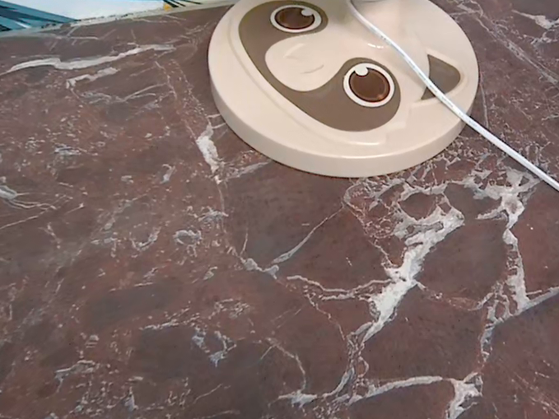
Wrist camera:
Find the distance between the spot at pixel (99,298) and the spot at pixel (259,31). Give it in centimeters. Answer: Roughly 21.8 cm.
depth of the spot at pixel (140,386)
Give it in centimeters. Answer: Roughly 31.9 cm.
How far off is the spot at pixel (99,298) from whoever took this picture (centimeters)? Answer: Roughly 34.9 cm.
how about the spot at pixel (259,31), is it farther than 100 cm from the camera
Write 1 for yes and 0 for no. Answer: 0
